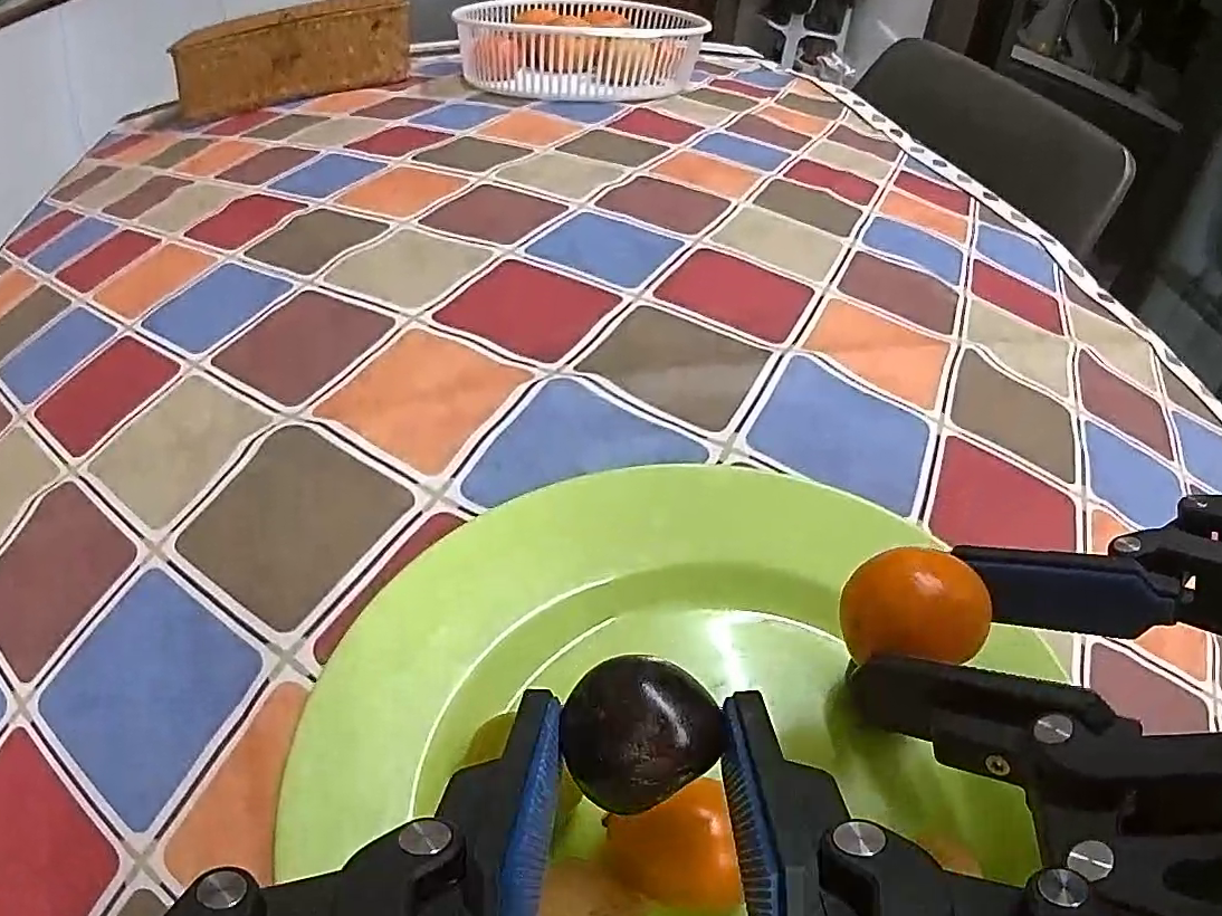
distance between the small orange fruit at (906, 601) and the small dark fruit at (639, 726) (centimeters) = 6.8
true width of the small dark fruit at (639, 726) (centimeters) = 2.7
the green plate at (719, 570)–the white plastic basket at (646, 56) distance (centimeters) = 56.3
